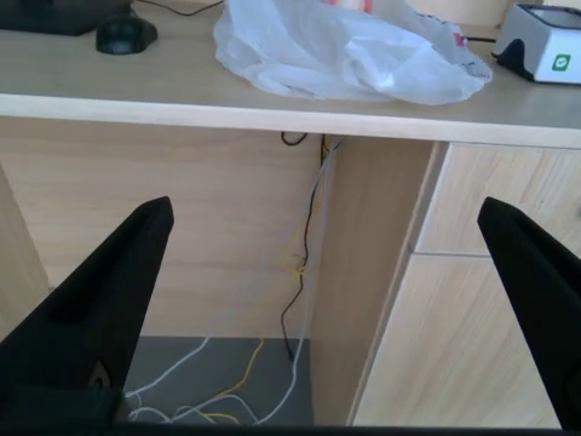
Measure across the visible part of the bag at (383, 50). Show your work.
True size ≈ 28.7 cm
Opposite edges: (215, 42), (476, 55)
Size in pixels = √((476 - 215)² + (55 - 42)²) = 261 px
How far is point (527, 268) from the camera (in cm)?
10.2
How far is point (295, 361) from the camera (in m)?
1.163
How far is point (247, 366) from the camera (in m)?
1.153
